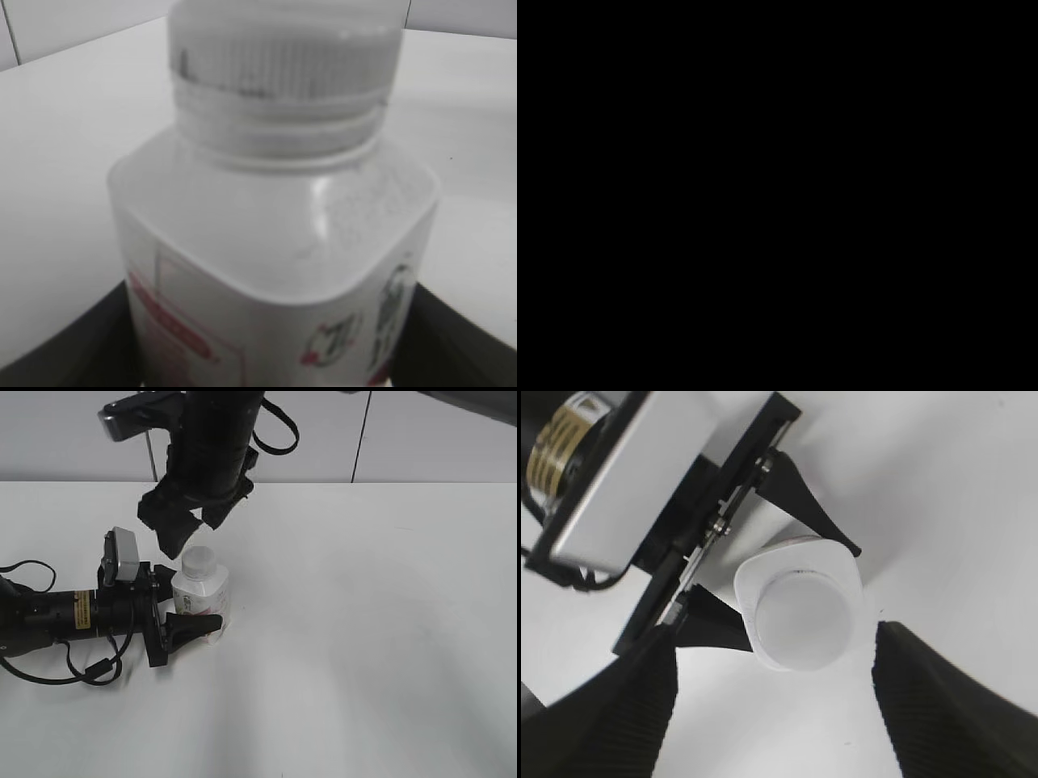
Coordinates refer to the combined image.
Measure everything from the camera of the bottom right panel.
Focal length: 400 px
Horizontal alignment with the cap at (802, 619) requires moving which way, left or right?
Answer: right
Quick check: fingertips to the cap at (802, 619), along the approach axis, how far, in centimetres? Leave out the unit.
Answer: 3.1
